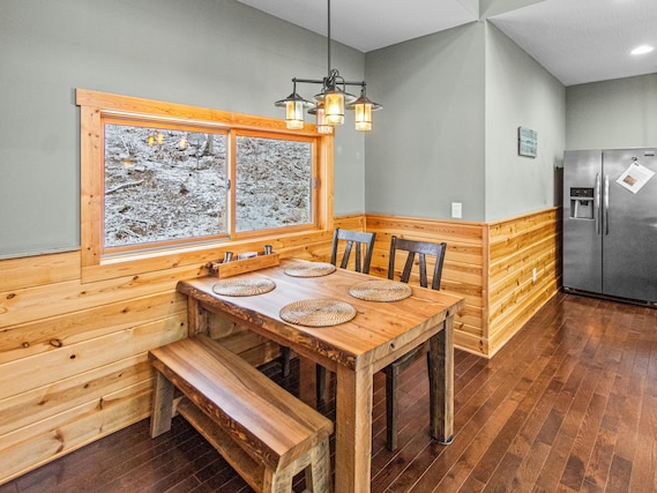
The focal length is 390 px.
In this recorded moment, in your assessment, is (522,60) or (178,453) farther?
(522,60)

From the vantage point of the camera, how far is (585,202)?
4.52 m

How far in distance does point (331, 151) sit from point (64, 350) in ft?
7.72

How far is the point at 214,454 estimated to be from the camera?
2.03m

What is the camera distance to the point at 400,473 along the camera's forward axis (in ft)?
6.12

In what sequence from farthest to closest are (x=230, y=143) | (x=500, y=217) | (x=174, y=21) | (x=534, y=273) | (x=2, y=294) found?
(x=534, y=273), (x=500, y=217), (x=230, y=143), (x=174, y=21), (x=2, y=294)

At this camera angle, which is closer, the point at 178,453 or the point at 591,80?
the point at 178,453

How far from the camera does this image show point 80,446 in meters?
2.09

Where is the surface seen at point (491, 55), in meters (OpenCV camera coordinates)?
(1.27, -1.49, 3.05)

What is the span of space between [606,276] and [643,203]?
868 mm

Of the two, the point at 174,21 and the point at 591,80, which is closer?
the point at 174,21

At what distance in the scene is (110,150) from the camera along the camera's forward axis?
2.26 m

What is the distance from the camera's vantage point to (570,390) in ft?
8.40

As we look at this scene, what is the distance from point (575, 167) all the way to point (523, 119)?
1.30m

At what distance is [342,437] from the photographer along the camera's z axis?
59.6 inches

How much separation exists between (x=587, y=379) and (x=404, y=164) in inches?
84.7

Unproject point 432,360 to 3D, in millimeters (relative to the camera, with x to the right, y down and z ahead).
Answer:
(541, 593, 2033)

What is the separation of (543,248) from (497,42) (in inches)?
91.2

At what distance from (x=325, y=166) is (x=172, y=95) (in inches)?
54.4

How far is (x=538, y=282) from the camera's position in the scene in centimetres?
422

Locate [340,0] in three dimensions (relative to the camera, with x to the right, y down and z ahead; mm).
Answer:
(81, -1682, 2692)

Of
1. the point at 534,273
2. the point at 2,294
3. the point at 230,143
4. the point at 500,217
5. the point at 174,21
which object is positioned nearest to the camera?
the point at 2,294

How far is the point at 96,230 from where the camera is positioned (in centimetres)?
210
